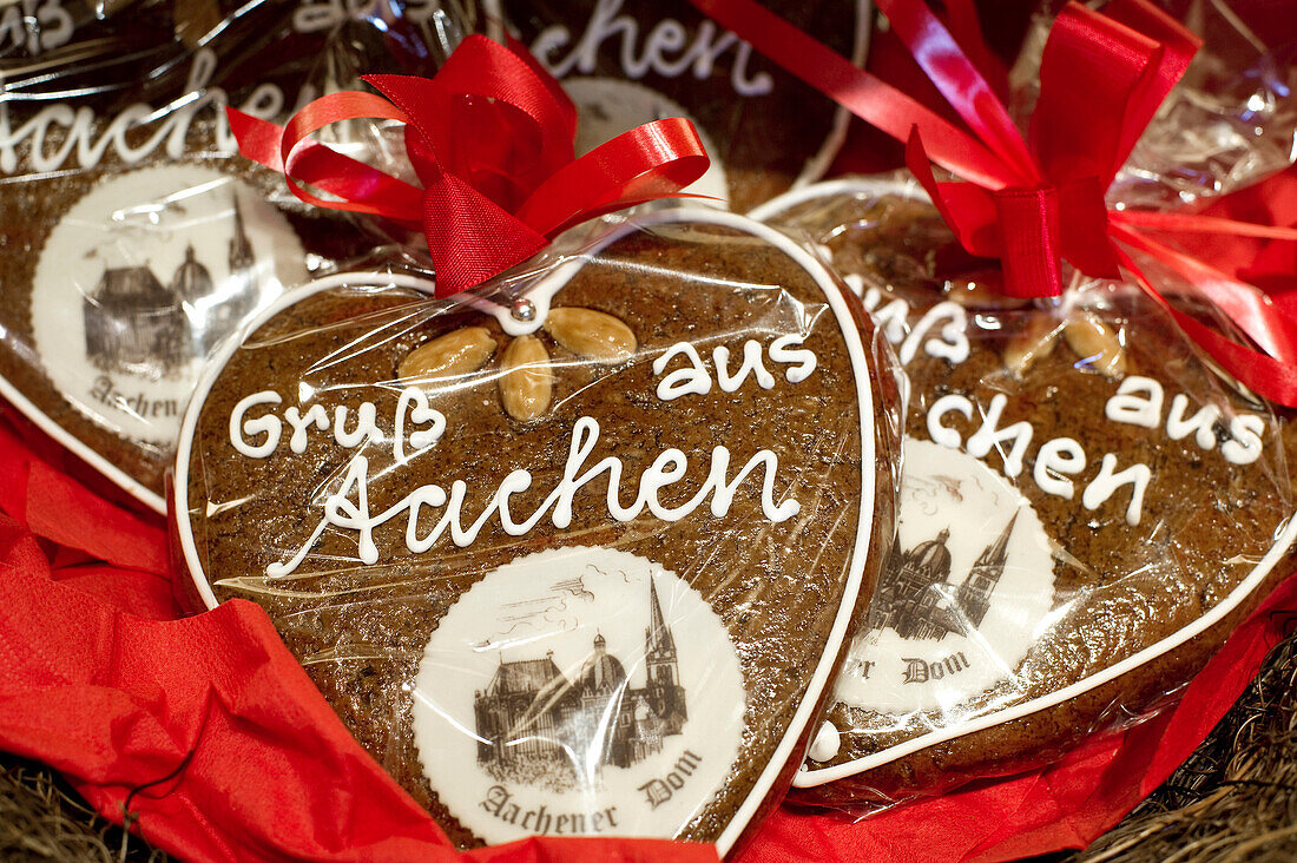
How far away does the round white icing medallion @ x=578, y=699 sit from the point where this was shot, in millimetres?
about 319 millimetres
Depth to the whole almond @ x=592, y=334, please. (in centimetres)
about 34.8 centimetres
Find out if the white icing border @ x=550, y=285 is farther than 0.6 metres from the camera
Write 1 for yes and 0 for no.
0
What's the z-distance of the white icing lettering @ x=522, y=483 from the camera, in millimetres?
about 336 millimetres
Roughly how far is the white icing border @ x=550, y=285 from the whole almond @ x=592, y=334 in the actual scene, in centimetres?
about 1.9 centimetres
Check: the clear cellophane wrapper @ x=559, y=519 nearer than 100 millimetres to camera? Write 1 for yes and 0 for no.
0
